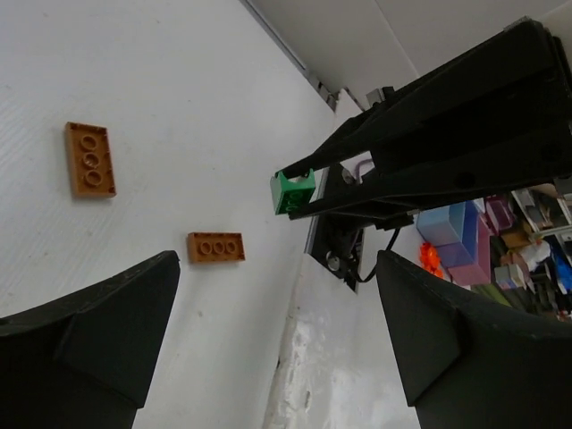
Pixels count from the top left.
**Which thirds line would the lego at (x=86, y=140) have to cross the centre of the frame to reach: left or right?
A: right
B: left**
A

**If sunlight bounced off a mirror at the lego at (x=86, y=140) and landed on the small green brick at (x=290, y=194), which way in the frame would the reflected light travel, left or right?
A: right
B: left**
A

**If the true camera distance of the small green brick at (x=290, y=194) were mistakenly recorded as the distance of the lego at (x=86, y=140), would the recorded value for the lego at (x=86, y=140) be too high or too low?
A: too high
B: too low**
B

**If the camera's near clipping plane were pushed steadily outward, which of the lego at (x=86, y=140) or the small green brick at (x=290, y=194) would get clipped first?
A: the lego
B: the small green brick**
B

